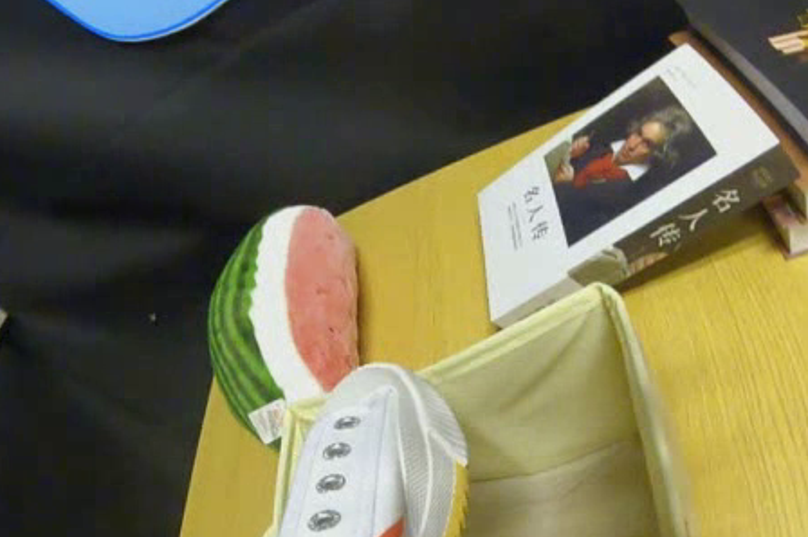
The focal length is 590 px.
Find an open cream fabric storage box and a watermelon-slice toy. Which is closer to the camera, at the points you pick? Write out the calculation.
Open cream fabric storage box: at (628, 527), depth ≈ 33.5 cm
Watermelon-slice toy: at (287, 318), depth ≈ 49.2 cm
Compare the depths: 33.5 < 49.2
Closer to the camera: open cream fabric storage box
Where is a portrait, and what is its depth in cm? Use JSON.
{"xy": [628, 182], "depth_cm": 38.7}
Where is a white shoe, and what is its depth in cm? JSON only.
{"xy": [365, 489], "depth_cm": 15.1}
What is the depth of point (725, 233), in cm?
40.5
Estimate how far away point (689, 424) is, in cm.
35.3
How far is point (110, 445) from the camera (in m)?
0.91
